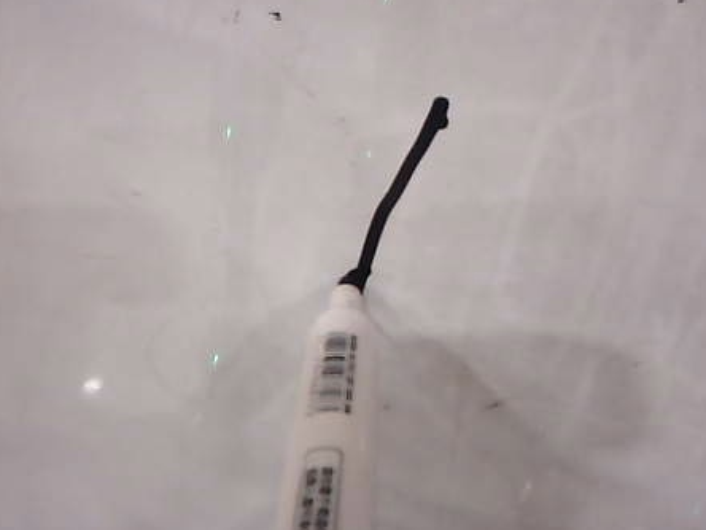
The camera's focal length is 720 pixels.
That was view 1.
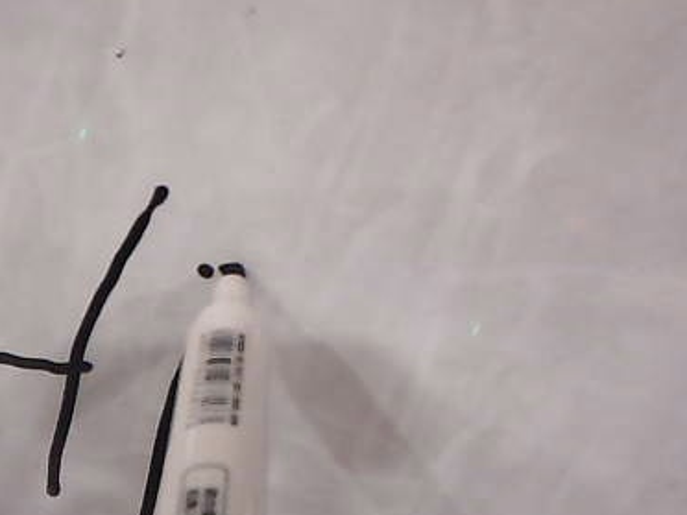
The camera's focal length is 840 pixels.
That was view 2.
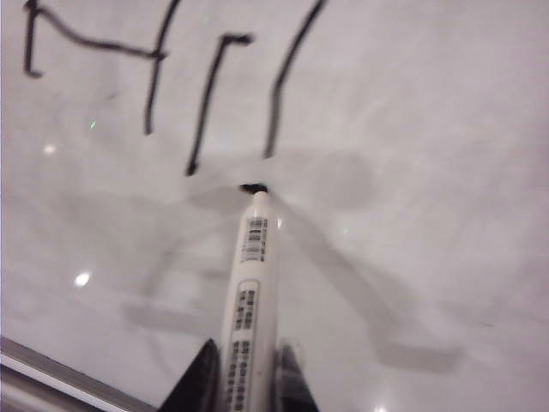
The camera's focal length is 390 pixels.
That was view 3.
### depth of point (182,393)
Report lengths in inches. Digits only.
3.0

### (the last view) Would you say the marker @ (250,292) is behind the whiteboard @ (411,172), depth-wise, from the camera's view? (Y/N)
N.

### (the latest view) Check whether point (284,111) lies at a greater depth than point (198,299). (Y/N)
N.

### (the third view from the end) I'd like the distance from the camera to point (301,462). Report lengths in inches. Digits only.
4.4

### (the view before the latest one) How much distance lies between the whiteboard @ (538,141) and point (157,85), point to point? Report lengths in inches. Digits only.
2.9

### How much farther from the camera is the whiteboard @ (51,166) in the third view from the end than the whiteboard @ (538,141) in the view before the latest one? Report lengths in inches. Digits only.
1.1

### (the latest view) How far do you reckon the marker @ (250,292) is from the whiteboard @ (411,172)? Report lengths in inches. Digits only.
3.4

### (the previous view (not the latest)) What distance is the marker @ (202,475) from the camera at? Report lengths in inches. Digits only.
4.4

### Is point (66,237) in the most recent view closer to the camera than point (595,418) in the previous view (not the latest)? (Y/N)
N.

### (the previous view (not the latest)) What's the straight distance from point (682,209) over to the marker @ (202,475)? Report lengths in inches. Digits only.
4.1

